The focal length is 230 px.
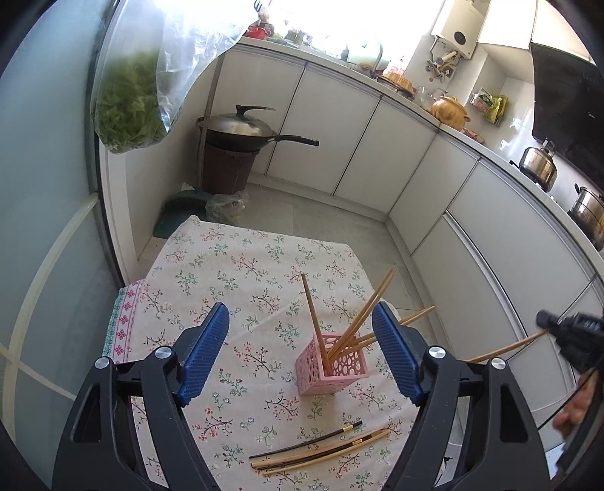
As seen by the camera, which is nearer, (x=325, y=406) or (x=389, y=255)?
(x=325, y=406)

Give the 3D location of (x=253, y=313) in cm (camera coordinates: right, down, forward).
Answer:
(-9.0, 12.2, 40.9)

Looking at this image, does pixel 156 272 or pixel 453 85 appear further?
pixel 453 85

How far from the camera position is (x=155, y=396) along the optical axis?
51 mm

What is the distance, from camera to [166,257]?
0.433 meters

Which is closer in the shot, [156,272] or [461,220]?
[156,272]

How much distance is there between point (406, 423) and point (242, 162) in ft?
3.277

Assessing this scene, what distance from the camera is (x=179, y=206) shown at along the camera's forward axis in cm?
83.4

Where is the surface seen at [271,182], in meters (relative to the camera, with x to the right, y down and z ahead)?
(-0.170, -0.356, 1.260)

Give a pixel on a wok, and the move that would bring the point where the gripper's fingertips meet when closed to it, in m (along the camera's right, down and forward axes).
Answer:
(241,130), offset (-0.225, -0.469, 0.642)

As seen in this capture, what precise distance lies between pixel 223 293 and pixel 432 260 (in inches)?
37.91

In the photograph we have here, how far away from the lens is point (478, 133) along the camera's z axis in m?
1.184

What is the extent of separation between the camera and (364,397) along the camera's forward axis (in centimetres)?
35.0

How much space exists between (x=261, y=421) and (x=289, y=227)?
0.908 meters

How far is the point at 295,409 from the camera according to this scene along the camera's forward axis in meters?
0.306

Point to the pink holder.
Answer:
[331,368]

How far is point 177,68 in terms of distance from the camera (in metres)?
0.129

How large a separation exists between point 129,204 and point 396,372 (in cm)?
70.7

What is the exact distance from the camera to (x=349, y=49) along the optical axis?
1039mm
